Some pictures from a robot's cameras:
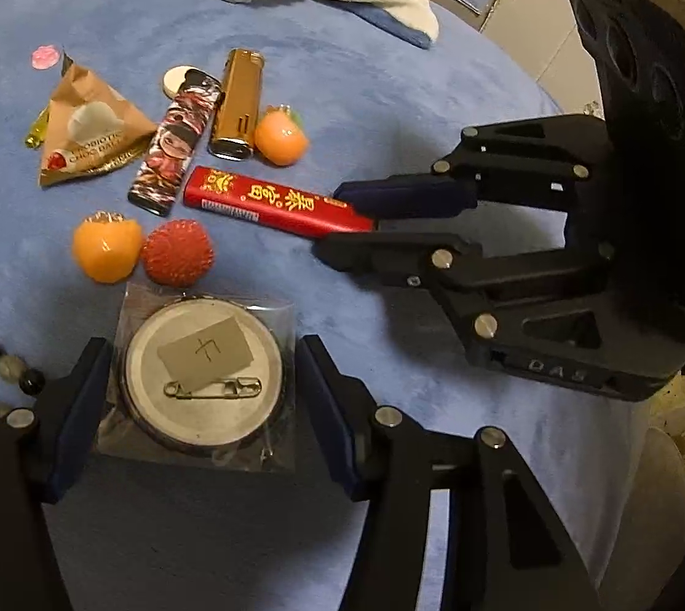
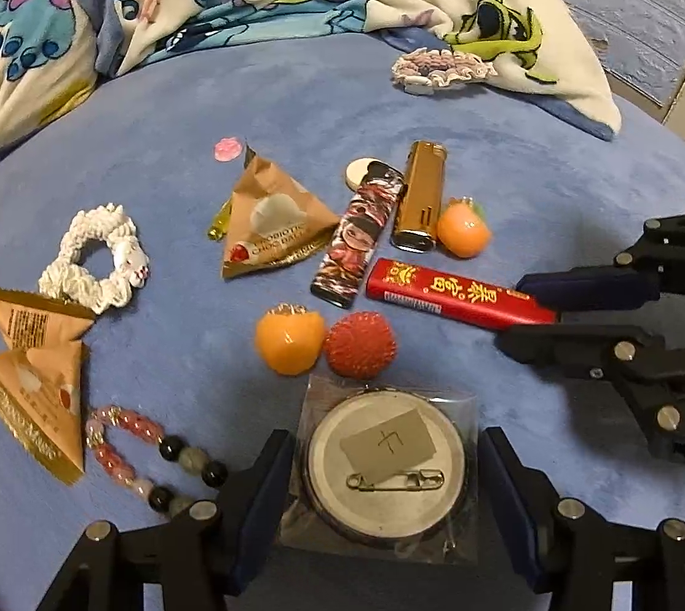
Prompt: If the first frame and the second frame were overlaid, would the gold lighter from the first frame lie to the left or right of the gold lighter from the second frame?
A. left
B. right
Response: A.

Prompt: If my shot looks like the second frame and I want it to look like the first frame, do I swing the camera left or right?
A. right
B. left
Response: A.

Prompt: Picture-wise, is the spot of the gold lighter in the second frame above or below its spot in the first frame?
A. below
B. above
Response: A.

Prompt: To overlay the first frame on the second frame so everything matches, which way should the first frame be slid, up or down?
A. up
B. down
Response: B.

